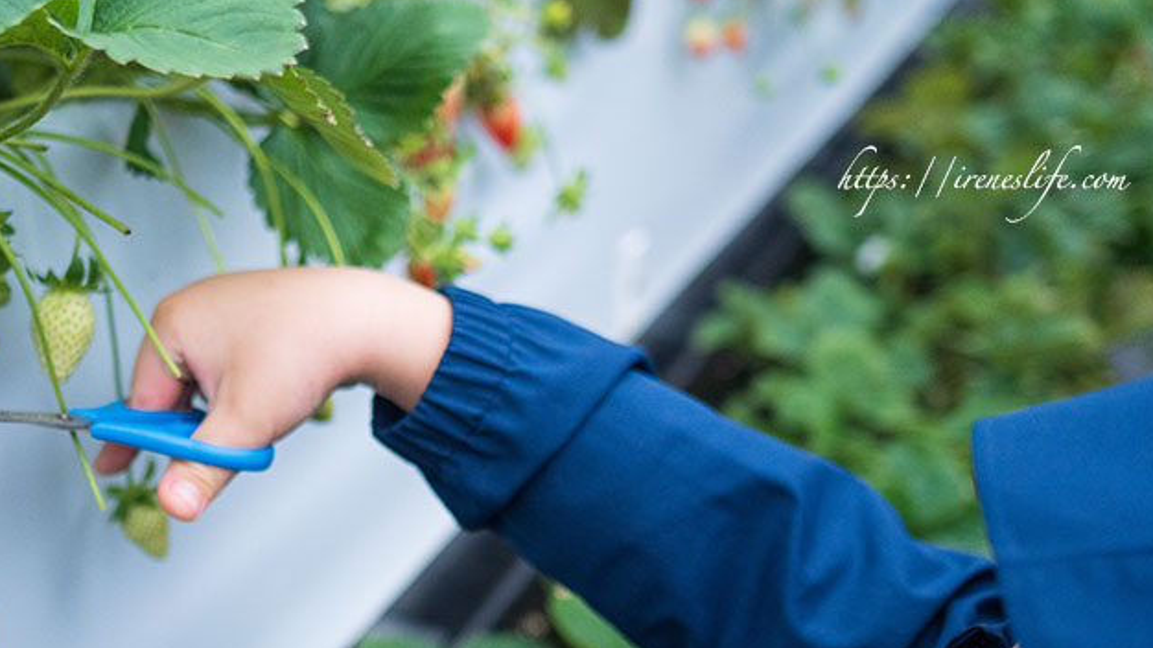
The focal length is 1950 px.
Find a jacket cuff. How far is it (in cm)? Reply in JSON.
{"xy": [500, 402], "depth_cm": 73.6}
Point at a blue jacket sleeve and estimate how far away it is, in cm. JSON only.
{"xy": [698, 542], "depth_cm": 74.9}
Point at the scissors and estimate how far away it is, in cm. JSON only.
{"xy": [126, 429], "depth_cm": 63.9}
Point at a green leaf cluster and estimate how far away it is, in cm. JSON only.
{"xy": [89, 10], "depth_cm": 55.0}
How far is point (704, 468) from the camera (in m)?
0.752
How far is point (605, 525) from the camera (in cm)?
75.3
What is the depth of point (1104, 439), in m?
0.565
